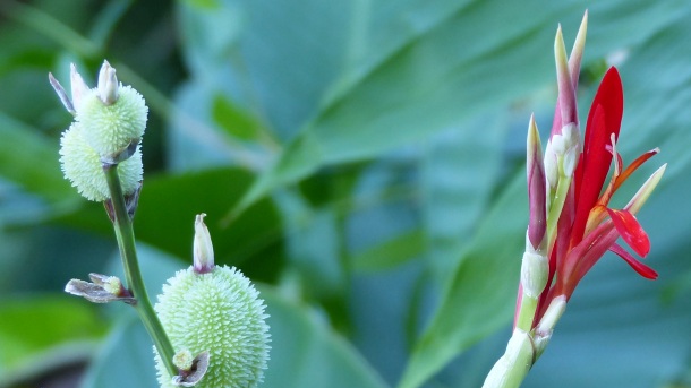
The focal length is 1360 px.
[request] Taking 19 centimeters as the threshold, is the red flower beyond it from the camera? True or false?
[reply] True.
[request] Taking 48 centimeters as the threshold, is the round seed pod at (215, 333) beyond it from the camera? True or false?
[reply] False.
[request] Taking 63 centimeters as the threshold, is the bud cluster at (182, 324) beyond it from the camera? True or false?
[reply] False.
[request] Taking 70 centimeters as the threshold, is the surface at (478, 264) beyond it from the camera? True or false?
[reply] False.
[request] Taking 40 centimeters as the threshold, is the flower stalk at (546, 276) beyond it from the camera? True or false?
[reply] False.
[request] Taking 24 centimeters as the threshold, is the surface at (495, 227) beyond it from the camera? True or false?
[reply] True.
